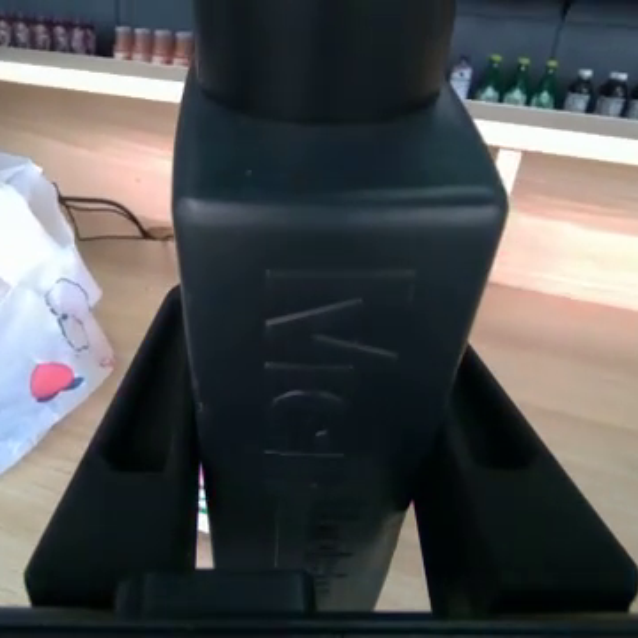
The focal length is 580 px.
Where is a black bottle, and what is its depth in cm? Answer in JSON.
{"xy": [339, 215], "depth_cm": 5.5}
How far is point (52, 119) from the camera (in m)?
0.667
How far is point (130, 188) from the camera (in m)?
0.681
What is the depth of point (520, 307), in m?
0.547
